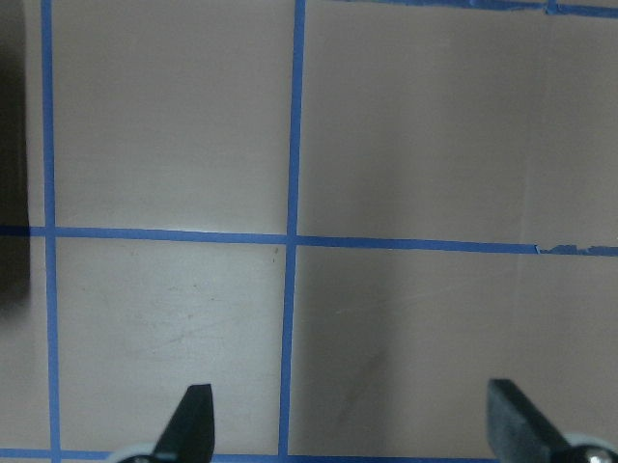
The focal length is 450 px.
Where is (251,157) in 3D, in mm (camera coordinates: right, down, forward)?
(-61, -72, 442)

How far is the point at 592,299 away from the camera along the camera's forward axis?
472 mm

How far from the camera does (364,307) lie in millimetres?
464

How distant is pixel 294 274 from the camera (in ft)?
1.50

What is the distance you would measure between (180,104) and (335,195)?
0.17 metres

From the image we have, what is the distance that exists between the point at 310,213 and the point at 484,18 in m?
0.25

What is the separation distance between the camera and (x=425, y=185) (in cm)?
45.1

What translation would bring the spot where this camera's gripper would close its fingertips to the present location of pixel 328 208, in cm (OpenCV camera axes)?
(0.4, -8.1, 29.0)

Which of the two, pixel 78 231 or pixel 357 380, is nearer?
pixel 78 231

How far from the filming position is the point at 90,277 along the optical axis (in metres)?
0.45

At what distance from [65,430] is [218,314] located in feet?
0.68

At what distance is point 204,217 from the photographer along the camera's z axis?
44.7 centimetres

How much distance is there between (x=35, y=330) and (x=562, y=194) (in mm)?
557

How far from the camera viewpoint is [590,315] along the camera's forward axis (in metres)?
0.47

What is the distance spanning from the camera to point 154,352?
0.46 metres

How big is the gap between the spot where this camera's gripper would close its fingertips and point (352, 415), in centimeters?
34.9

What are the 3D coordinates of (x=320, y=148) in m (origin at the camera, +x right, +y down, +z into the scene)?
(0.007, -0.082, 0.443)

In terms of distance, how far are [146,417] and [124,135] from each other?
0.29 metres

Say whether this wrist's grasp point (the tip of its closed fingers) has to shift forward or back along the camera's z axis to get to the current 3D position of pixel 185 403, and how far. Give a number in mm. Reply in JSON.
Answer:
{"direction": "back", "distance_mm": 29}

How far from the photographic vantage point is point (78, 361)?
1.512 feet

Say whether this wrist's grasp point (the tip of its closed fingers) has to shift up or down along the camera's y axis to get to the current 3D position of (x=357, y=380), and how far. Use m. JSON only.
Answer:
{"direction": "down", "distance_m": 0.101}

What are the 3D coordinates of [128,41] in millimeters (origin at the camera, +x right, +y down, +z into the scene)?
(-175, -180, 424)

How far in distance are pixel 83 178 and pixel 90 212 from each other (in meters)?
0.03

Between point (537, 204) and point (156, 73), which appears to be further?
point (537, 204)

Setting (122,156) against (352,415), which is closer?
(122,156)
